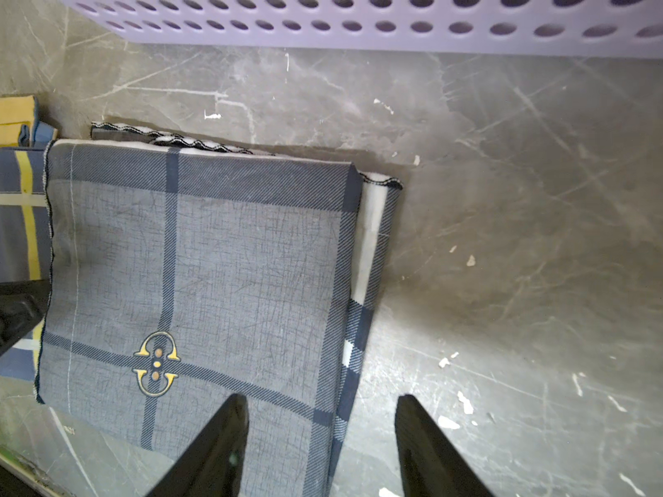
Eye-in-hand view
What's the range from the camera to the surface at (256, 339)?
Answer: 16.2cm
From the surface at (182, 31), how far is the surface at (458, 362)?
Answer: 22.3cm
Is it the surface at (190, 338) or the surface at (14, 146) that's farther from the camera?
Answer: the surface at (14, 146)
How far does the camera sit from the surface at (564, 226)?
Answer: 13.1cm
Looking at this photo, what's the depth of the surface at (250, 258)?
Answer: 15.5cm
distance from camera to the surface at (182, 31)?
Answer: 15.1cm
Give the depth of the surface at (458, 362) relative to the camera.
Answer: 14.6cm
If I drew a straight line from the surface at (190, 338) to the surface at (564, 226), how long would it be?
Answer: 20.6cm
